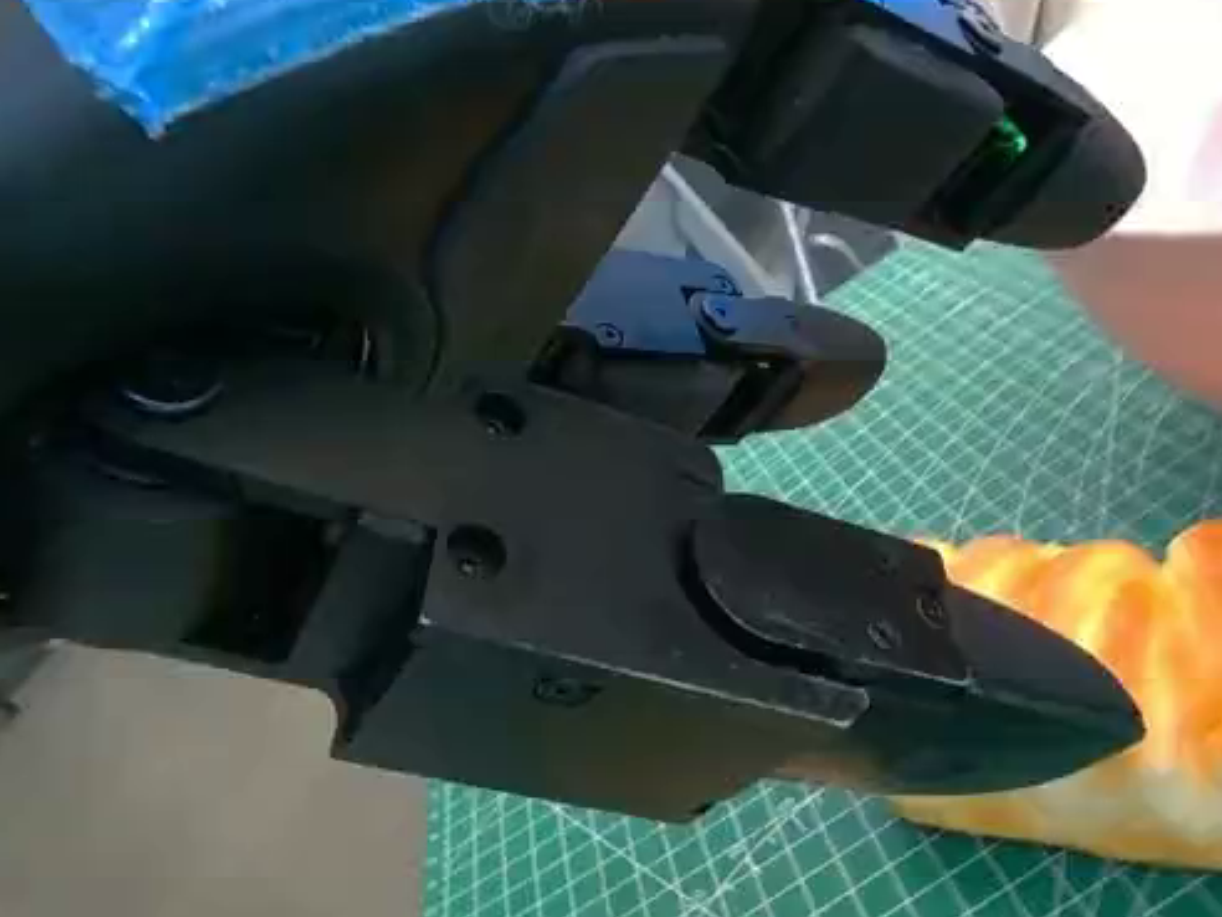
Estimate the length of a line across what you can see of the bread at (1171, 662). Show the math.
Actual size ≈ 6.0 cm
Edge pixels: (1149, 864), (1186, 531)
Apparent size = sqrt((1186 - 1149)^2 + (864 - 531)^2) = 335 px
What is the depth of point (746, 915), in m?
0.218
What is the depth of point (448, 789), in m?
0.313
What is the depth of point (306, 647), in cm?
6.8
